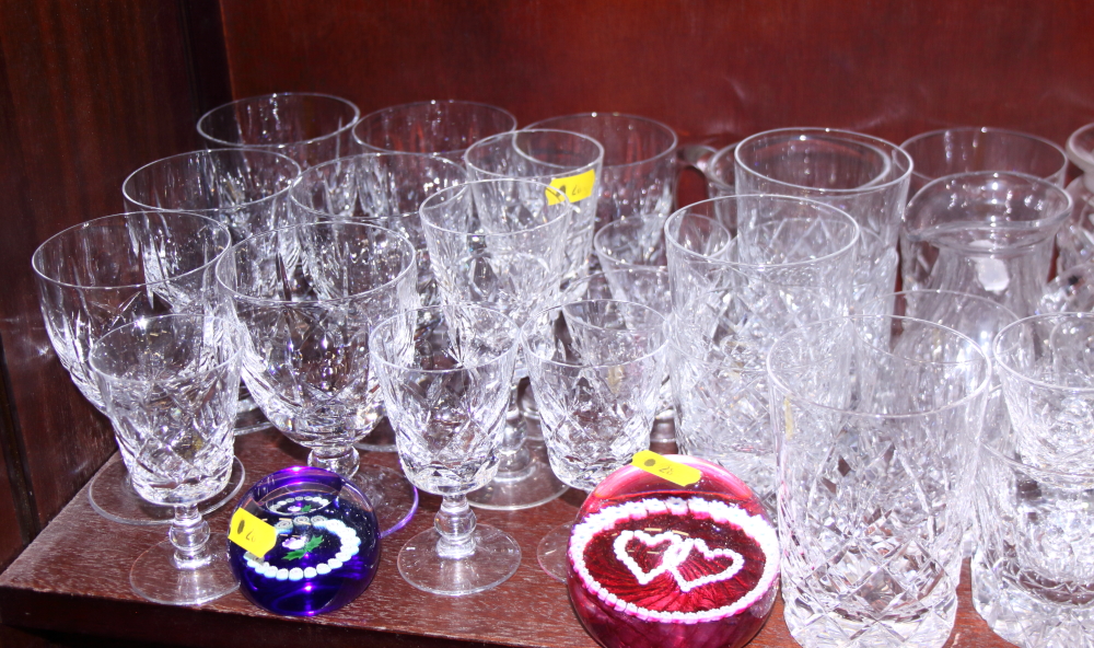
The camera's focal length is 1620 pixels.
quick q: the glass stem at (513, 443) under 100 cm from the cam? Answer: Yep
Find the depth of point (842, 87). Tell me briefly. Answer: Around 80.4 cm.
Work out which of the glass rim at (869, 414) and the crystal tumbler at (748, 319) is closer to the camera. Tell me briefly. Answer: The glass rim is closer to the camera.
